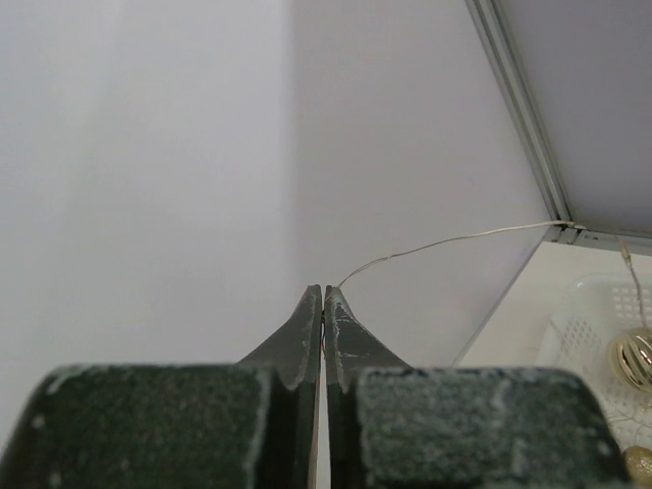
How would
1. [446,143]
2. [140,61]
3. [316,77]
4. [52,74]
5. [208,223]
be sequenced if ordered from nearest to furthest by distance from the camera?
[52,74] < [140,61] < [208,223] < [316,77] < [446,143]

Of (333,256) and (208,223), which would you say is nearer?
(208,223)

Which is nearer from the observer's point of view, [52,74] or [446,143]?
[52,74]

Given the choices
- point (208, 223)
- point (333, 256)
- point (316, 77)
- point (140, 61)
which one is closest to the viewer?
point (140, 61)

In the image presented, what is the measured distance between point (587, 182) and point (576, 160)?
0.051 metres

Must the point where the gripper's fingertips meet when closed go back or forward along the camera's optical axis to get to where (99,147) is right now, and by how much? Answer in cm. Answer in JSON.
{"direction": "forward", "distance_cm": 22.0}

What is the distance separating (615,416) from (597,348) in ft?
0.286

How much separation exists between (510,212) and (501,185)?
58 mm

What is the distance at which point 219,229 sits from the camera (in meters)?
0.443

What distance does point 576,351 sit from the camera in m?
0.521

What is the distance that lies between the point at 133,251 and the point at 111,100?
0.475 ft

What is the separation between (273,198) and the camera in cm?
47.1

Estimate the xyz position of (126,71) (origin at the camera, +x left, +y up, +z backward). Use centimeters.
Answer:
(19.1, 16.6, -37.2)

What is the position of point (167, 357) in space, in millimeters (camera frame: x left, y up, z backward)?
(178, -120, -435)

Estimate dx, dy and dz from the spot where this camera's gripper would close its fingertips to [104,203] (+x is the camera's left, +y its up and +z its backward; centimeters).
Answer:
(21.4, 6.0, -22.9)

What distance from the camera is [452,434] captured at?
0.031 metres

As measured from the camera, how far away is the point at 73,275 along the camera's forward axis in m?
0.375

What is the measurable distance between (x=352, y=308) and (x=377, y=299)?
45 mm

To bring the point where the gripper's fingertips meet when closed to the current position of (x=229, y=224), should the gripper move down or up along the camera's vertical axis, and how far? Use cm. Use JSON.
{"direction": "up", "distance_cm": 4.3}

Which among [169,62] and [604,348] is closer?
[169,62]

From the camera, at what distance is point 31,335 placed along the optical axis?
0.365 meters

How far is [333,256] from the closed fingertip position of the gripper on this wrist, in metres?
0.381

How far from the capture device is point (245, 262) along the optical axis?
1.526ft

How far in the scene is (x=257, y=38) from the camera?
43.3 centimetres

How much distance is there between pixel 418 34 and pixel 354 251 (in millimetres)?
316

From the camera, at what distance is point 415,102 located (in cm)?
56.5

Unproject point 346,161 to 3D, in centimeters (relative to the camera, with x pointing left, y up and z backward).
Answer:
(-2.3, 11.2, -51.8)
